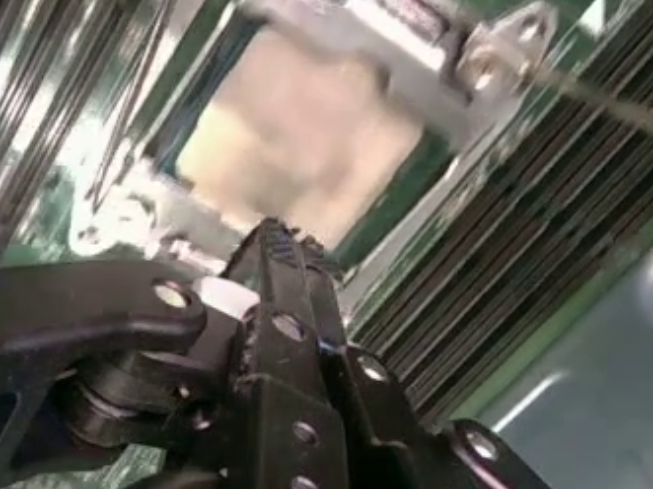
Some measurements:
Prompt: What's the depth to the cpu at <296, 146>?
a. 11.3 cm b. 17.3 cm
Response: b. 17.3 cm

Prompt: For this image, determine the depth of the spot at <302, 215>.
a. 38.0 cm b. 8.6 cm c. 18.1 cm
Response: c. 18.1 cm

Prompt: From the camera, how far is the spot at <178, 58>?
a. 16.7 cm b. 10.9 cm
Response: a. 16.7 cm

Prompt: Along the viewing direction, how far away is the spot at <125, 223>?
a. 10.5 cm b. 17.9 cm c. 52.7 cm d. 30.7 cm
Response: b. 17.9 cm

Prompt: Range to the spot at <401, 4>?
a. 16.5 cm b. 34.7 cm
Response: a. 16.5 cm

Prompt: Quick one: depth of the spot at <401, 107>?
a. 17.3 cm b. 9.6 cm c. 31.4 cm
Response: a. 17.3 cm

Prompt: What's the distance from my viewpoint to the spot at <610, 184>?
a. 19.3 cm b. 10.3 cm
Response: a. 19.3 cm

